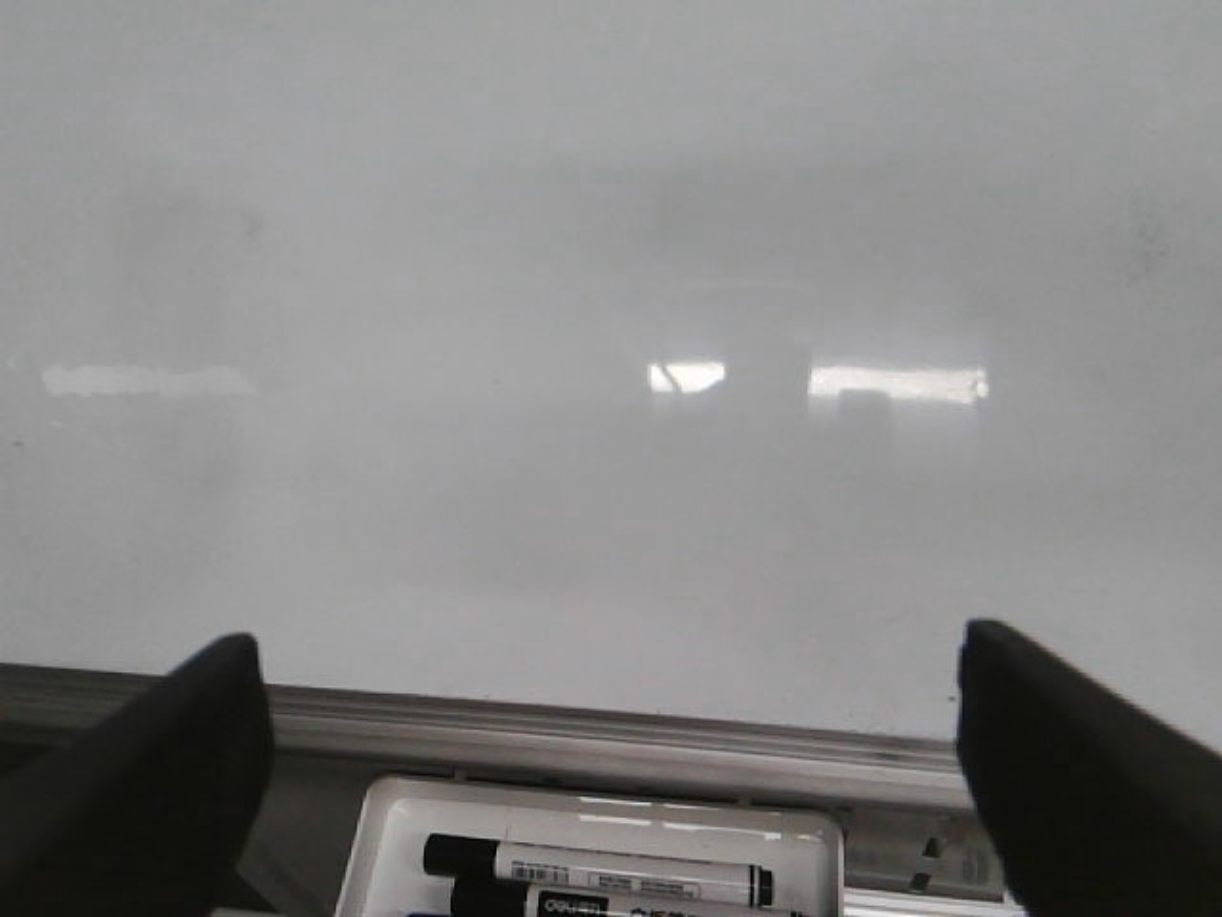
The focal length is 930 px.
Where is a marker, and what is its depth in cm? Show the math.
Location: (625, 874)
Edges: (424, 853), (771, 888)
Size in pixels = √((771 - 424)² + (888 - 853)²) = 349 px
Real size ≈ 14.4 cm
Depth = focal length · real size / size in pixels = 930 · 14.4 / 349 = 38.4 cm
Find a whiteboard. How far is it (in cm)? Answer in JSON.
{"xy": [652, 358], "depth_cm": 24.2}
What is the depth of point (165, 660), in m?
0.278
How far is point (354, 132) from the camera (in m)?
0.246
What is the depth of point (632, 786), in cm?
25.6
